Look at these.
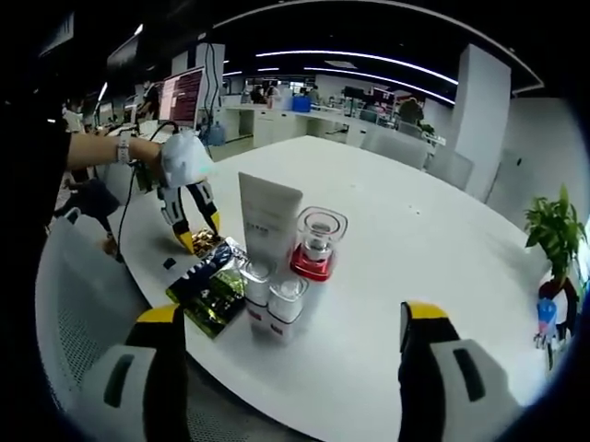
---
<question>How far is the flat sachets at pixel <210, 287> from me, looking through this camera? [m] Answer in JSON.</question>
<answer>{"estimate_m": 0.260}</answer>
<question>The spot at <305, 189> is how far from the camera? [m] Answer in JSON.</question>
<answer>{"estimate_m": 0.542}</answer>
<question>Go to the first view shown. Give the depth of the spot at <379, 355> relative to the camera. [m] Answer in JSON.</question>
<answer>{"estimate_m": 0.192}</answer>
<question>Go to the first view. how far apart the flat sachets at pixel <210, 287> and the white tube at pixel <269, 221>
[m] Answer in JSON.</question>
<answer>{"estimate_m": 0.176}</answer>
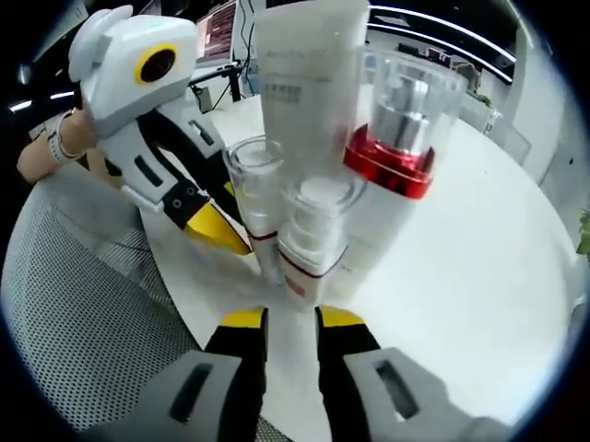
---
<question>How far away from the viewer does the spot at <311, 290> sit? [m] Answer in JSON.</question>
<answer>{"estimate_m": 0.103}</answer>
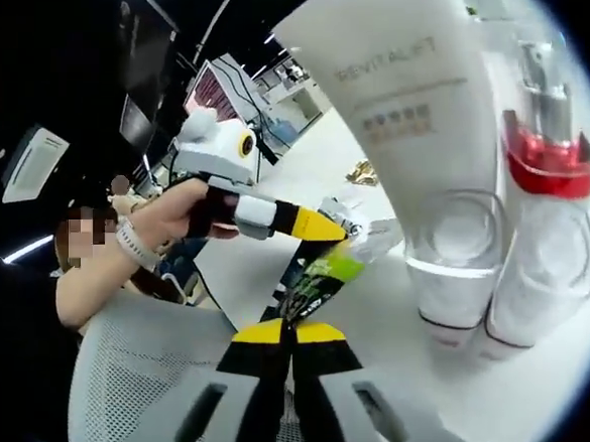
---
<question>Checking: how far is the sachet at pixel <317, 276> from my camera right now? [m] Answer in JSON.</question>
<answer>{"estimate_m": 0.131}</answer>
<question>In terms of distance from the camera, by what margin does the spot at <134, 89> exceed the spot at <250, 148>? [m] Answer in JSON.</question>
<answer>{"estimate_m": 0.319}</answer>
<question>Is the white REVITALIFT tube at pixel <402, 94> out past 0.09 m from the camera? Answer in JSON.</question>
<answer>{"estimate": false}</answer>
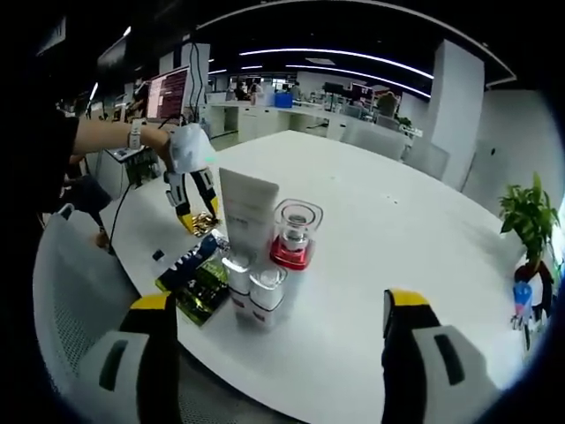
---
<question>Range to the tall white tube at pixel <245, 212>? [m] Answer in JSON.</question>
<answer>{"estimate_m": 0.160}</answer>
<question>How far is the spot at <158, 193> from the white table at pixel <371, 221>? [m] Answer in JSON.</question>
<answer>{"estimate_m": 0.578}</answer>
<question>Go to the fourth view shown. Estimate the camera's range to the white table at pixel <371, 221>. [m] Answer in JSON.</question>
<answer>{"estimate_m": 0.417}</answer>
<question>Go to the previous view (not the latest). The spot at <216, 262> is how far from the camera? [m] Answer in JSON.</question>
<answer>{"estimate_m": 0.396}</answer>
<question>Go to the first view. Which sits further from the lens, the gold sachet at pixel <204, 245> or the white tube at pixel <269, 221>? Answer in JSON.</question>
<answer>{"estimate": "gold sachet"}</answer>
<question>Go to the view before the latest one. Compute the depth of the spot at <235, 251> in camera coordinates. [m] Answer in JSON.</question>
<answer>{"estimate_m": 0.373}</answer>
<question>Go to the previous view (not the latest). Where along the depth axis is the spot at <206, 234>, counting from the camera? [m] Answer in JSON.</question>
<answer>{"estimate_m": 0.229}</answer>
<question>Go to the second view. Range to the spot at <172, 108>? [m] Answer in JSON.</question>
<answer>{"estimate_m": 0.102}</answer>
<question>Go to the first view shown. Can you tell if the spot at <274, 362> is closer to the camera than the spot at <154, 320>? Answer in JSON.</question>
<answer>{"estimate": false}</answer>
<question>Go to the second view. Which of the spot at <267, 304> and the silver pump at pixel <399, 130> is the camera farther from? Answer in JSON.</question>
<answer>{"estimate": "spot at <267, 304>"}</answer>
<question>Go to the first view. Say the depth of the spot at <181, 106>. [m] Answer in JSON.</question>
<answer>{"estimate_m": 0.522}</answer>
